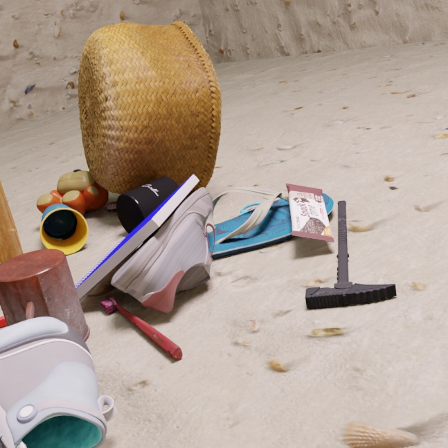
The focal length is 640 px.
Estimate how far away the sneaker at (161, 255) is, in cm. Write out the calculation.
Edge pixels: (209, 194), (117, 289)
Actual size parallel to the image plane ≈ 17.1 cm
Apparent size = √((209 − 117)² + (289 − 194)²) = 132 px
Distance = focal length × actual size / apparent size = 640 × 17.1 / 132 = 82.9 cm
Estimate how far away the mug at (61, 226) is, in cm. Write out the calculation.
Edge pixels: (64, 204), (64, 254)
Actual size parallel to the image plane ≈ 8.5 cm
Apparent size = 254 − 204 = 50 px
Distance = focal length × actual size / apparent size = 640 × 8.5 / 50 = 108.8 cm
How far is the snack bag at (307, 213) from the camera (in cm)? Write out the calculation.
Edge pixels: (286, 184), (333, 242)
Actual size parallel to the image plane ≈ 10.3 cm
Apparent size = √((333 − 286)² + (242 − 184)²) = 75 px
Distance = focal length × actual size / apparent size = 640 × 10.3 / 75 = 87.9 cm
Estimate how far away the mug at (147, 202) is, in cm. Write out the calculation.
Edge pixels: (120, 223), (170, 178)
Actual size parallel to the image plane ≈ 11.0 cm
Apparent size = √((170 − 120)² + (223 − 178)²) = 67 px
Distance = focal length × actual size / apparent size = 640 × 11.0 / 67 = 105.1 cm
